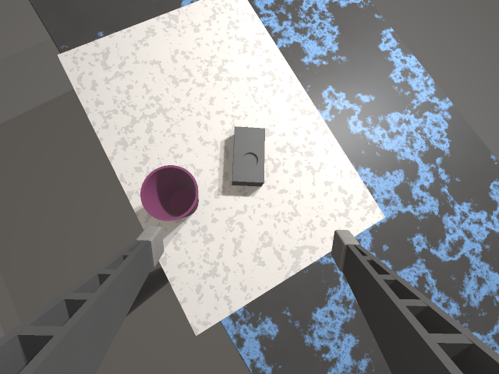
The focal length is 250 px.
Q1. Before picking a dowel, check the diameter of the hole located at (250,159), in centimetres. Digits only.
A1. 2.4

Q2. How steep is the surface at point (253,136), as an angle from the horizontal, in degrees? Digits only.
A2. 0

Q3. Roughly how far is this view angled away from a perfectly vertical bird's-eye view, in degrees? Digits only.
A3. 12

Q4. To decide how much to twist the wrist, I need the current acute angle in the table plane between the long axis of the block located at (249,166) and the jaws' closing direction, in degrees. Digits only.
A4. 89

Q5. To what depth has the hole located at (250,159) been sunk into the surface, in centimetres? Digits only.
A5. 0.3

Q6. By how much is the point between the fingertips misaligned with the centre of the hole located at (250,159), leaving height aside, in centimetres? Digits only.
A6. 11.7

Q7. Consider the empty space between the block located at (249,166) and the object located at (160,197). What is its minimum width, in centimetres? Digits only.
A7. 5.3

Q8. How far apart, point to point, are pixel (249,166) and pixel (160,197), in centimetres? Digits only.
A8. 13.9

